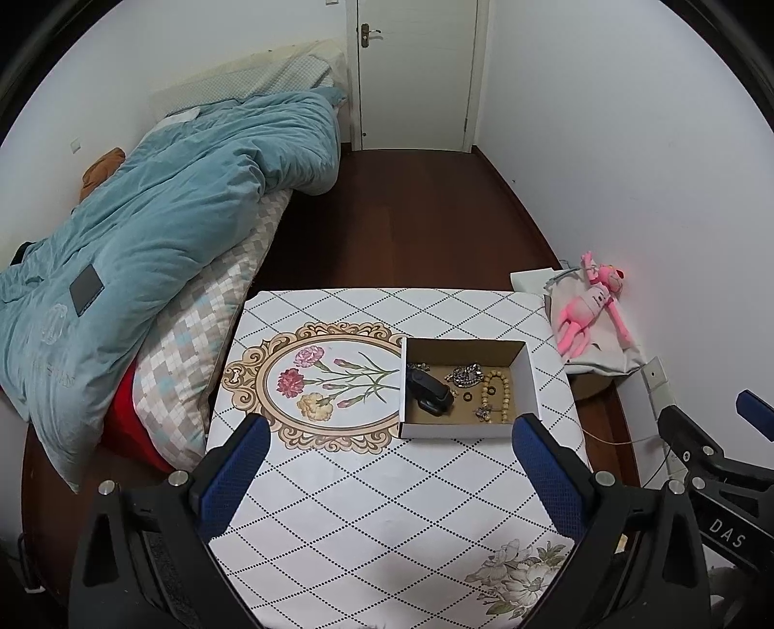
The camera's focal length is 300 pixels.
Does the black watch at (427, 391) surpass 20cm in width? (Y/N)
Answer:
N
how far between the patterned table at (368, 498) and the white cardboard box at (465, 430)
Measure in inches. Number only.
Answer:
5.9
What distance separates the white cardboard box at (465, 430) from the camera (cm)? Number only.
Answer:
34.1
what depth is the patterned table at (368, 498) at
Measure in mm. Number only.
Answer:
335
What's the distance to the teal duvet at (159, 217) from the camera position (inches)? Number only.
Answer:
16.1
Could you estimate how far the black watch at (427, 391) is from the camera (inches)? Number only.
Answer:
14.8
